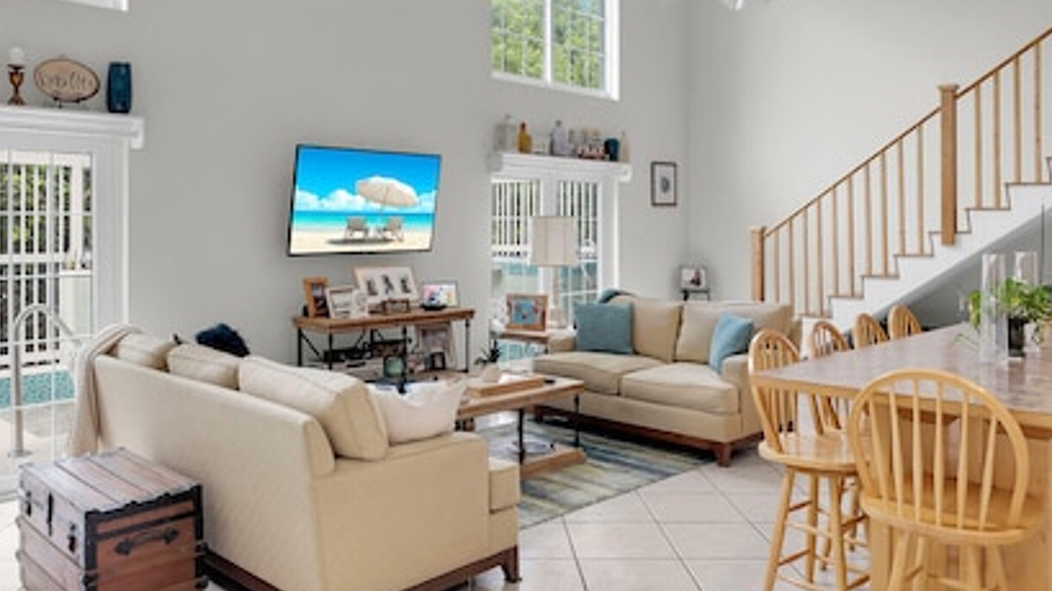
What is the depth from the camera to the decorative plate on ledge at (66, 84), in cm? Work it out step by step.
Opposite edges: (32, 81), (101, 81)
Actual size across the line of sight ≈ 36.1 cm
Apparent size = 101 − 32 = 69 px
Focal length ≈ 870 px
Distance = focal length × actual size / apparent size = 870 × 36.1 / 69 = 455.2 cm
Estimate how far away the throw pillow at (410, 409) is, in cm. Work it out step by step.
Opposite edges: (374, 404), (464, 398)
Actual size across the line of sight ≈ 34.0 cm
Apparent size = √((464 − 374)² + (404 − 398)²) = 90 px
Distance = focal length × actual size / apparent size = 870 × 34.0 / 90 = 328.7 cm
